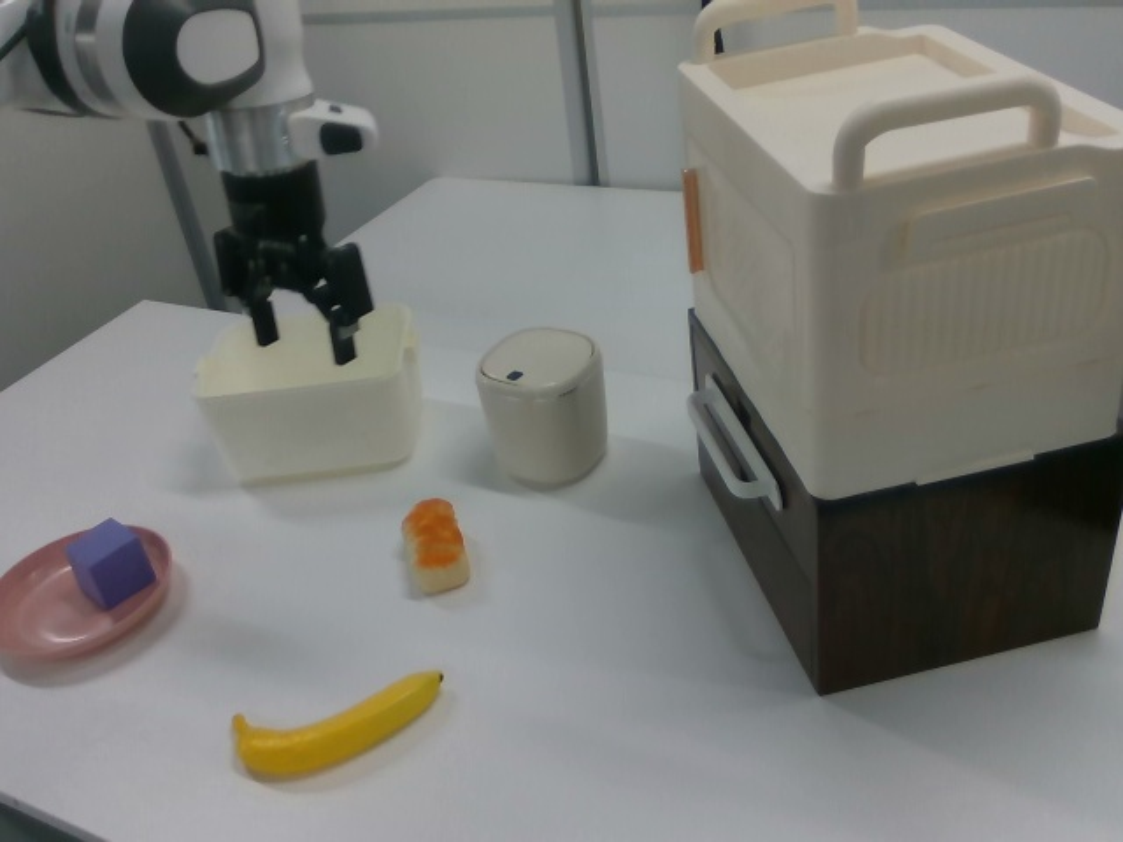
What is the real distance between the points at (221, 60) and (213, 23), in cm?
2.4
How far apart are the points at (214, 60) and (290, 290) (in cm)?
21.8
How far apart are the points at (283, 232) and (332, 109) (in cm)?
10.3
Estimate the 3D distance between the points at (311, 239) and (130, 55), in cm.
20.8
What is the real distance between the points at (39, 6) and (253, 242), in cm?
23.5
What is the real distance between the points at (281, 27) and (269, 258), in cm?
18.9
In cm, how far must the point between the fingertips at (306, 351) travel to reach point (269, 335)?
4.4
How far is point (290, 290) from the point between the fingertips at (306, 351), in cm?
6.4
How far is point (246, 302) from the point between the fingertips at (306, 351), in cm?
6.6
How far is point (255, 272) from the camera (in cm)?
89.3
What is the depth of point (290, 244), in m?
0.863
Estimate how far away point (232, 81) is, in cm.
73.4
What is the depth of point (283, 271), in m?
0.869
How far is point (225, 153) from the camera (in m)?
0.808
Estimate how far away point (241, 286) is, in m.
0.932
